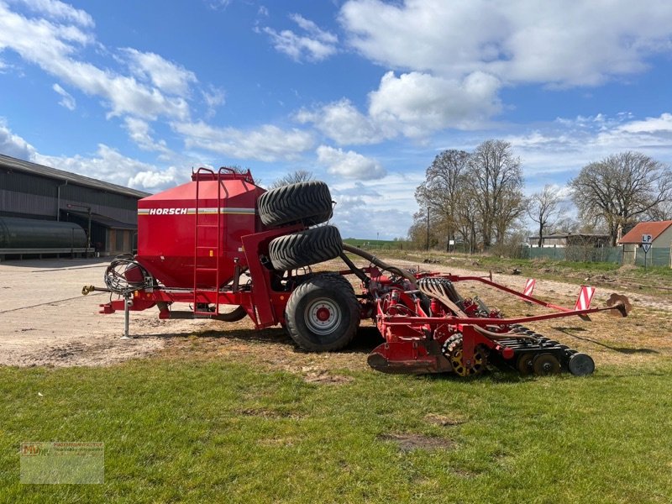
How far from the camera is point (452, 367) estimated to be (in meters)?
5.79

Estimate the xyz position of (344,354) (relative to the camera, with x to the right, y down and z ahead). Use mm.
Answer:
(131, 1532, 7152)

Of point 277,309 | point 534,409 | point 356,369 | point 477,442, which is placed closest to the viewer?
point 477,442

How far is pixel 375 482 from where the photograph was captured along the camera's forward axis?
3.36m

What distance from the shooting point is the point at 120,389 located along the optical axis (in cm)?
517

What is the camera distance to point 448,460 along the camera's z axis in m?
3.71

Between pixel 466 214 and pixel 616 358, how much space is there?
55.7 m

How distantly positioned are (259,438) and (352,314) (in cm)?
331

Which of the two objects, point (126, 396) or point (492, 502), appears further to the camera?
point (126, 396)

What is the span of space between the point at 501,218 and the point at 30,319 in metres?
55.2

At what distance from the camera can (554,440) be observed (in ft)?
13.2

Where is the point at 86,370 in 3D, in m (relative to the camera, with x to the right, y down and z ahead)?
(-3.09, 1.47, 5.93)

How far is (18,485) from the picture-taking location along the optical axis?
3.21 m

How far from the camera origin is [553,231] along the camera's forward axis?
78.3 m

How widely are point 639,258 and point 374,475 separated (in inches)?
1714

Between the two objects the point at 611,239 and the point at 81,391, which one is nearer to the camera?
the point at 81,391

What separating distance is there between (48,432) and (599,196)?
2689 inches

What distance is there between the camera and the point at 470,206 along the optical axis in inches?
2388

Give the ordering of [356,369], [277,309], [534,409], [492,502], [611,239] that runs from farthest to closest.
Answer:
[611,239] → [277,309] → [356,369] → [534,409] → [492,502]

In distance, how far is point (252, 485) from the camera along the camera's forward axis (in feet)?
10.8

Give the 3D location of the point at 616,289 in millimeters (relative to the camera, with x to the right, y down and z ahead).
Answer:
(11582, 1541, 19797)

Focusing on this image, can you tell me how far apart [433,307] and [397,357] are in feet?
4.54

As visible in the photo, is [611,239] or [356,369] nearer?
[356,369]
